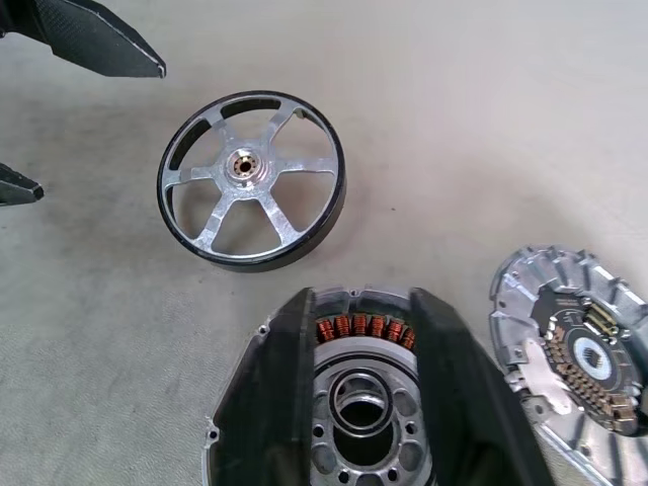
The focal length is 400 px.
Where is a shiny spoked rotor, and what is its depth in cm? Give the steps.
Location: (246, 167)
Opposite edges: (158, 181), (344, 181)
Size in pixels = 344 - 158 = 186 px
Actual size ~ 8.0 cm
Depth = focal length * actual size / size in pixels = 400 * 8.0 / 186 = 17.2 cm
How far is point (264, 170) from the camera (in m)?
0.165
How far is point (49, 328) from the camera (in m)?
0.156
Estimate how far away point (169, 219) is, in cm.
16.5
